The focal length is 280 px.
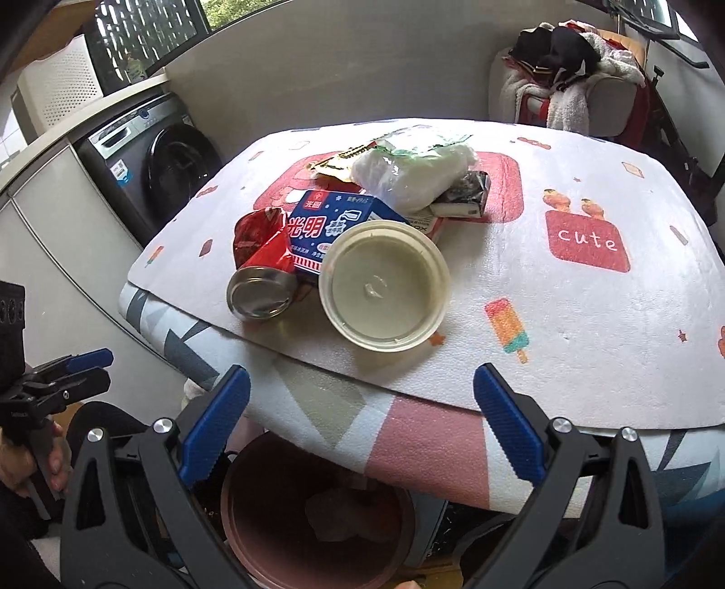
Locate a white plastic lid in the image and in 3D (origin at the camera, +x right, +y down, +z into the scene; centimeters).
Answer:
(385,290), at (1.6, 0.0, 19.6)

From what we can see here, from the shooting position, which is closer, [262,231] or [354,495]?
[262,231]

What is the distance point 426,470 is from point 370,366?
81mm

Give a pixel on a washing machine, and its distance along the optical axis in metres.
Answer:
(154, 159), 0.657 metres

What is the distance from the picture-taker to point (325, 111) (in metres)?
1.01

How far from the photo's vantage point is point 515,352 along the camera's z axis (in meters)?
0.17

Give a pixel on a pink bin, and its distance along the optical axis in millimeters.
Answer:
(228, 499), 269 millimeters

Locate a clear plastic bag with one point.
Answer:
(418,173)

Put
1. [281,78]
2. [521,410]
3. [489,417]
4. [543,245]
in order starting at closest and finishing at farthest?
[521,410] → [489,417] → [543,245] → [281,78]

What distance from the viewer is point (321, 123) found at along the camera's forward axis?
106.0 cm

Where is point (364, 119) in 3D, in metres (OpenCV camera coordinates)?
(0.010, -0.746, 1.061)

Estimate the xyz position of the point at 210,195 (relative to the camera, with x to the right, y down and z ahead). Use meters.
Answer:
(-0.311, -0.194, 0.487)

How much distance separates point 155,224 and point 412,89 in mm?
1121

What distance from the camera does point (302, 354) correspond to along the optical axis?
0.688 ft

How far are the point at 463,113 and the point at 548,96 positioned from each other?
0.46 metres

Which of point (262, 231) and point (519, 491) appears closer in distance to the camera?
point (519, 491)

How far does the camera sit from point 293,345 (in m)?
0.22

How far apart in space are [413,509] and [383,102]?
1.30m

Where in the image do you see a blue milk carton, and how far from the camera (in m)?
(327,221), 0.224 m

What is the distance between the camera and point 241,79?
83.3cm

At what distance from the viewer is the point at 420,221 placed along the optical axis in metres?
0.25

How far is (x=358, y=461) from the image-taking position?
15.8 cm

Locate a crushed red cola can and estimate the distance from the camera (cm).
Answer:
(260, 263), 19.4 cm
